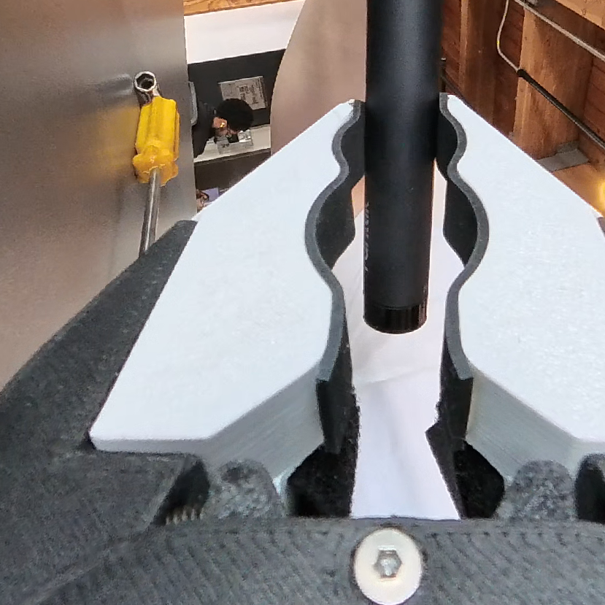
(1) Depth ordering question: pixel column 268, row 292 in front of pixel column 11, row 317 relative to the camera?
Solution: yes
(2) Range to pixel column 88, row 534? Roughly is fine.
Solution: 7 centimetres
(3) Please identify which of pixel column 554, row 115 and pixel column 93, row 479 is nearest the camera.
Solution: pixel column 93, row 479
(4) Let me check the distance from pixel column 268, row 292 to pixel column 554, row 115. Roughly is fine.
Solution: 404 centimetres
(5) Given 6 centimetres, is pixel column 514, row 231 nearer the camera than that?
Solution: no
(6) Depth to pixel column 595, row 237, please. Roughly is fine.
Solution: 8 centimetres
(7) Pixel column 514, row 231 is how far from pixel column 93, row 479? Roughly is fine.
Solution: 6 centimetres
